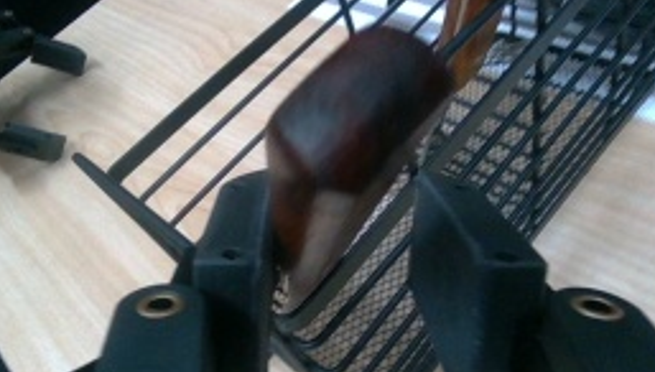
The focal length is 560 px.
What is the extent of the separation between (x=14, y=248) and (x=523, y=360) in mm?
354

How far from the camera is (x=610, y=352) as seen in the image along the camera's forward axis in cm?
6.3

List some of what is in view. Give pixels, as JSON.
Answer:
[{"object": "black wire mesh basket", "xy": [516, 128]}]

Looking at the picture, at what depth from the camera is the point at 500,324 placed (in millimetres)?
76

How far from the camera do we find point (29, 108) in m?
0.441

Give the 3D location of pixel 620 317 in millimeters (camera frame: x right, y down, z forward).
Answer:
(36, 16, 70)

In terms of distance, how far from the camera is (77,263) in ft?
1.057

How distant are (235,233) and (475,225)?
0.117 feet

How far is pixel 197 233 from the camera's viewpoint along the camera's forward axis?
0.314 meters

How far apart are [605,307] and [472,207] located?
24 mm

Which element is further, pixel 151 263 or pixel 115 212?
pixel 115 212

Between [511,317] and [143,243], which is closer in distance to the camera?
[511,317]

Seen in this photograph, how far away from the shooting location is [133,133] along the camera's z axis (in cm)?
38.4

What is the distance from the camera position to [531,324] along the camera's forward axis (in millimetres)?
76

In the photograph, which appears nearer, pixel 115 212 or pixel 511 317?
pixel 511 317

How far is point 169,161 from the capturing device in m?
0.358

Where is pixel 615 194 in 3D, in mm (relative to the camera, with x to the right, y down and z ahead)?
(129, 4, 258)

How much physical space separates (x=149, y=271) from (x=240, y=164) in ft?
0.273
